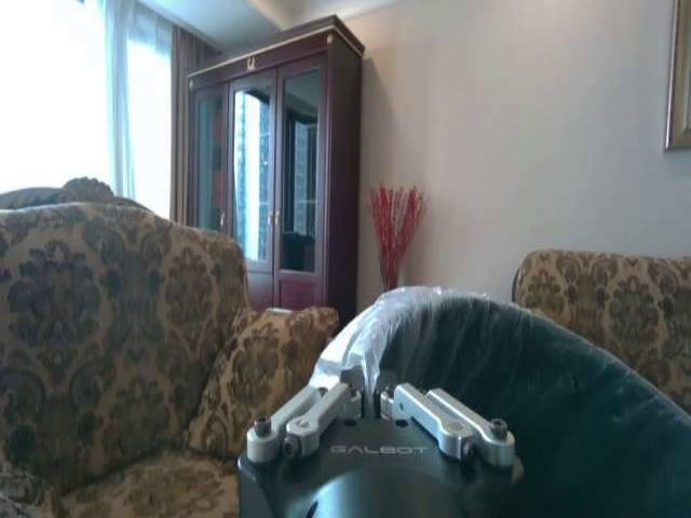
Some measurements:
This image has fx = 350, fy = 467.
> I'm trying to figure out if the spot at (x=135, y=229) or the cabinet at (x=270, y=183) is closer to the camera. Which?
spot at (x=135, y=229)
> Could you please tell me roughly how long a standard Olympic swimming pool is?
50 metres
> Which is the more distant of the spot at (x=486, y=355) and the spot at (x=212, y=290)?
spot at (x=212, y=290)
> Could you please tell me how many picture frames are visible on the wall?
There is one picture frame, partly visible at the right edge.
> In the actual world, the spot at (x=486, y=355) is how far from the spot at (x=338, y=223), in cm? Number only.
218
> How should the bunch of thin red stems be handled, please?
Hold it gently near the base, since the thin stems could bend or snap easily.
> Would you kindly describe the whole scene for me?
This looks like a living room with patterned brown and gold upholstered seating, a tall dark reddish wooden cabinet with glass doors, and a bright curtained window on the left. A bunch of red stems stands against the pale wall, and part of a frame shows at the right edge. In the foreground, a robot gripper is in front of a dark green curved object partly covered in clear plastic.
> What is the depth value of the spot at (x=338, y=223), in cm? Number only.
243
